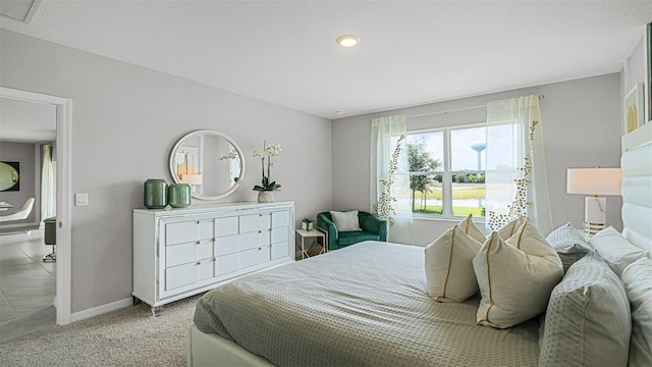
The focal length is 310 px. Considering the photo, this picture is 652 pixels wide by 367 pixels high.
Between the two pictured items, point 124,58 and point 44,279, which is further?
point 44,279

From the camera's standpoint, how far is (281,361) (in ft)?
4.62

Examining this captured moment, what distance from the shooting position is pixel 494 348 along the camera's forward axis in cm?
116

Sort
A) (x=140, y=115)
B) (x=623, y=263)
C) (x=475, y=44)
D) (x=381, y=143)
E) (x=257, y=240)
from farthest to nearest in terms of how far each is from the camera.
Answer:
(x=381, y=143) → (x=257, y=240) → (x=140, y=115) → (x=475, y=44) → (x=623, y=263)

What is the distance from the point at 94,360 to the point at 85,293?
90 centimetres

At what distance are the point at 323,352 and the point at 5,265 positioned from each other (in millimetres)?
5312

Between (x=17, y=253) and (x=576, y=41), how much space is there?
7714 mm

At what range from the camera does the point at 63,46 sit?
8.77ft

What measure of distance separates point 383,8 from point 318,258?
185cm

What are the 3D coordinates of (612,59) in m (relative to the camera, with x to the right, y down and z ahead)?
(2.76, -1.19, 3.02)

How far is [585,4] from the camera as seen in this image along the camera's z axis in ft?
6.81

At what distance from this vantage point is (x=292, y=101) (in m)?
4.46

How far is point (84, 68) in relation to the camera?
9.15 feet

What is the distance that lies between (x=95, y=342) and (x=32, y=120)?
13.4 ft

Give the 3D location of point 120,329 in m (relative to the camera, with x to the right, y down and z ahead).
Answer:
(-1.67, 1.19, 2.56)

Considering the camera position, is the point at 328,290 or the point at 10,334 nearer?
the point at 328,290

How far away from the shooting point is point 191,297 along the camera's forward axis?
3.27 meters

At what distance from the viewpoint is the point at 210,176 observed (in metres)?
3.80

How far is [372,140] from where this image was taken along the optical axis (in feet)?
16.8

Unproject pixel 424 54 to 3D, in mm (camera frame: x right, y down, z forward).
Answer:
(890, -1166, 2844)

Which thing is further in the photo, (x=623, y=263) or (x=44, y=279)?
(x=44, y=279)

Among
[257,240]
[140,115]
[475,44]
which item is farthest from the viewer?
[257,240]

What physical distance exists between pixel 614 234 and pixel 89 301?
13.1 ft
